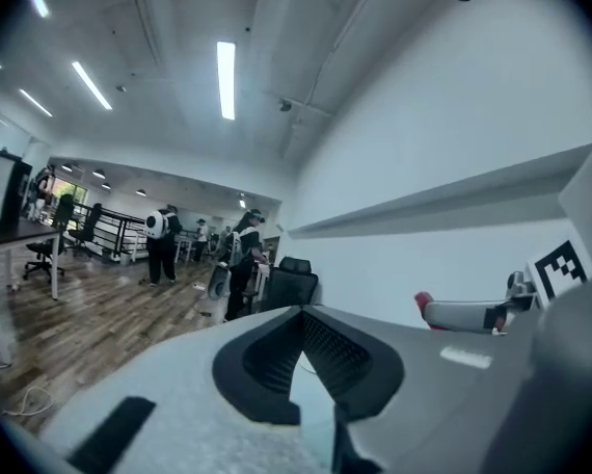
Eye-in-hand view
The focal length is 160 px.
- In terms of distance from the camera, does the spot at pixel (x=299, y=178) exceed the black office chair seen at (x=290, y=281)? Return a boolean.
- True
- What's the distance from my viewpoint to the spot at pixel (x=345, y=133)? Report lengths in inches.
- 59.3 in.
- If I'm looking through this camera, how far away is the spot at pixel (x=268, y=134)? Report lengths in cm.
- 271.8 cm.
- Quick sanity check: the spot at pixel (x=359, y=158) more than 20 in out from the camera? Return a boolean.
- True
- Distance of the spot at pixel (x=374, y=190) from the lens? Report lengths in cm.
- 94.5 cm.
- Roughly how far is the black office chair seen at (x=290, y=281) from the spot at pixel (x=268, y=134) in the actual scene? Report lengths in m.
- 2.754 m.
